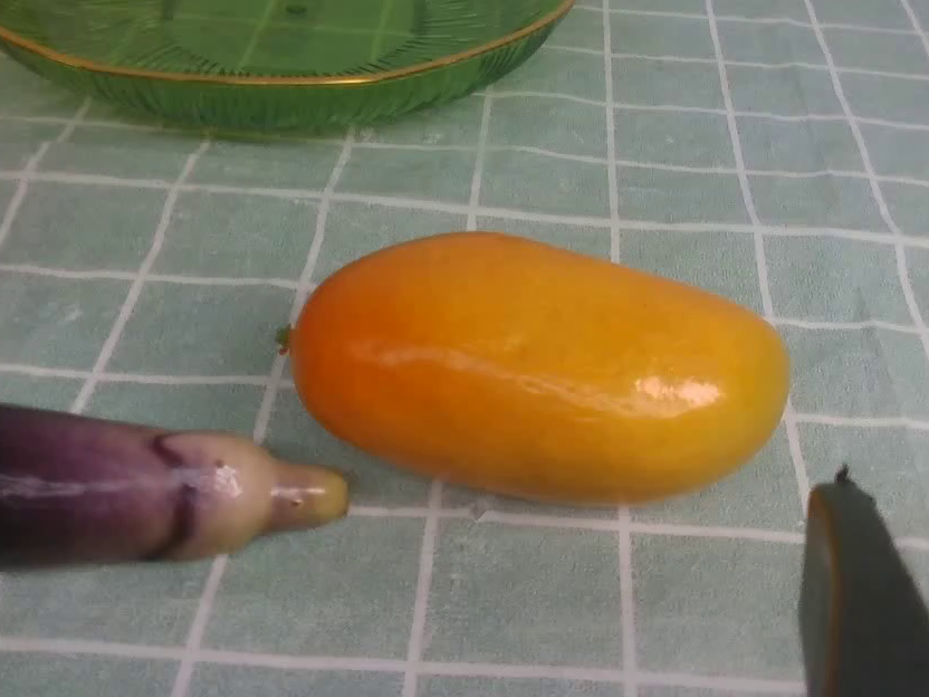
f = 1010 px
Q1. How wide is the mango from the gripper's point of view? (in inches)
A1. 2.3

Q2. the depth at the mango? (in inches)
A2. 8.4

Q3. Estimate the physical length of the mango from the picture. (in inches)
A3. 4.4

